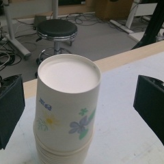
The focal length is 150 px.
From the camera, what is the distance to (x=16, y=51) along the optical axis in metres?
1.549

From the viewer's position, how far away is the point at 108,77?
16.27 inches

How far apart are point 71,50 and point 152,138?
1500 mm

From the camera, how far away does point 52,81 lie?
112mm

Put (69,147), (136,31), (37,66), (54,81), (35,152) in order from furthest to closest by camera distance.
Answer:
(136,31)
(37,66)
(35,152)
(69,147)
(54,81)

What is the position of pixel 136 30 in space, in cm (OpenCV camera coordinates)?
(82.3, -78.1, 233.1)

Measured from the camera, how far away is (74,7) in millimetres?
2589

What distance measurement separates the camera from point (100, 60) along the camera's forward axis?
1.663 feet

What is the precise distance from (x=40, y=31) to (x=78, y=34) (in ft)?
3.469

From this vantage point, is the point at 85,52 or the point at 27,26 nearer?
the point at 85,52

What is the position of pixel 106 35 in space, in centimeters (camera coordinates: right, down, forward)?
(33.2, -65.4, 211.3)

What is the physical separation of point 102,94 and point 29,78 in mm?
1055

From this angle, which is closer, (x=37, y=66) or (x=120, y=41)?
(x=37, y=66)

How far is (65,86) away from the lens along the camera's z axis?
0.363 ft

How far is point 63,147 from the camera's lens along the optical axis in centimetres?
14.4

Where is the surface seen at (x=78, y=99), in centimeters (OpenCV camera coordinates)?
(-0.3, 1.3, 11.1)

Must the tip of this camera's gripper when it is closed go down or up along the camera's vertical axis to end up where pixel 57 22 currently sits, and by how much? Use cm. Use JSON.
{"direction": "up", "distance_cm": 49.5}

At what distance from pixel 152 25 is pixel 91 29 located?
3.435ft

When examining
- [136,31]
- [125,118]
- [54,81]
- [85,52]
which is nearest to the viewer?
[54,81]

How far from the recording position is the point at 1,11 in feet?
7.181

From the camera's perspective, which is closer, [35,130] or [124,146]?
[35,130]

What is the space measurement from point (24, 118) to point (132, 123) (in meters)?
0.219

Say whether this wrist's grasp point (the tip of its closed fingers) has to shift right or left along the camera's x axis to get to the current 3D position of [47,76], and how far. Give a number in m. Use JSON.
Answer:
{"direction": "left", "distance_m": 0.025}

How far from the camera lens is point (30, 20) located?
2.200 metres

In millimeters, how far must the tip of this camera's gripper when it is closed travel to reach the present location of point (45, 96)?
27

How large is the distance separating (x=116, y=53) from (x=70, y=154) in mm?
1728

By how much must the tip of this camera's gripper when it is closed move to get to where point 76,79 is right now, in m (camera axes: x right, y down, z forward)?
(-0.002, -0.009, 0.004)
